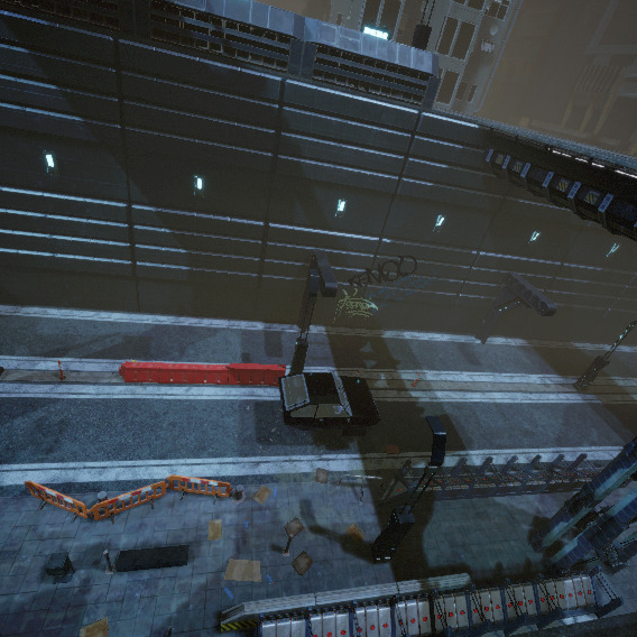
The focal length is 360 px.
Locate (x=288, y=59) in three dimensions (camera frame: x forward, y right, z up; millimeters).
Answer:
(13837, -1158, 10183)

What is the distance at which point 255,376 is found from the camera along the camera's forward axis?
1643cm

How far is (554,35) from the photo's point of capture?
1455 inches

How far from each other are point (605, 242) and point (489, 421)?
13.6 metres

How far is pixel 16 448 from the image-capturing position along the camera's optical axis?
40.5 feet

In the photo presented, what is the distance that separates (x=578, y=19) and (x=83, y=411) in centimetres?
5263

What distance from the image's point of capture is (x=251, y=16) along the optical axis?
1310cm

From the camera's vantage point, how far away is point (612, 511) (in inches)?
407

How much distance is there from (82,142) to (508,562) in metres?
22.2

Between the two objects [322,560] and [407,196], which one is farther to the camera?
[407,196]

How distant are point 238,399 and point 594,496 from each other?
42.6 ft

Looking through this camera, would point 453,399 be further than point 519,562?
Yes

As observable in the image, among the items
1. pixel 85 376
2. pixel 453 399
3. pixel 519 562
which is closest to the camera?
pixel 519 562

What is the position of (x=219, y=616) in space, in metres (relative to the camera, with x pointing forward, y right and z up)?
(9.84, -2.63, -7.90)

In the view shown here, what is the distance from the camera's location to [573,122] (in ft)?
123

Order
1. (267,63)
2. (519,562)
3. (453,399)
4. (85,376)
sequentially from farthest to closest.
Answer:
(453,399)
(85,376)
(267,63)
(519,562)

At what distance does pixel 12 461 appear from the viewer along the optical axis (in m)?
12.0

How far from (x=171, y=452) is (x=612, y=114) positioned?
151 feet

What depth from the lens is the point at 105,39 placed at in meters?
12.4

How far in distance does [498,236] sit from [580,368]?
36.8 ft

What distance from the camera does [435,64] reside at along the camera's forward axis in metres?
15.1

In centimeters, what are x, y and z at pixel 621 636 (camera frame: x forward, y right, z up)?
(1181, 989, -1033)

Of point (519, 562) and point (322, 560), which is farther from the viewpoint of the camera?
point (519, 562)
